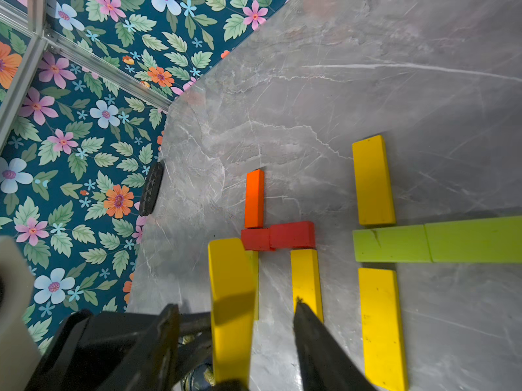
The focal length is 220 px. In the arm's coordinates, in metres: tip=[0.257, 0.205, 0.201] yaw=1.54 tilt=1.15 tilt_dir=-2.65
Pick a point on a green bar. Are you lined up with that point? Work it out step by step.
Green bar: pixel (442, 240)
Going straight down, the gripper lands at: (375, 310)
Error right in the image ≈ 0.063 m
Error up in the image ≈ 0.049 m
Image right, in the arm's axes = (cos(yaw), sin(yaw)) = (cos(1.54), sin(1.54)) = (0.031, 1.000)
Image up, in the arm's axes = (-sin(yaw), cos(yaw)) = (-1.000, 0.031)
Move = error right * image right + error up * image up = 0.063 * (0.031, 1.000) + 0.049 * (-1.000, 0.031) = (-0.047, 0.065) m
New position = tip + move = (0.257, 0.205) + (-0.047, 0.065) = (0.210, 0.270) m
Distance to move = sqrt((-0.047)^2 + 0.065^2) = 0.080 m
Lined up (within 0.02 m)? 0.080 >= 0.02, so no
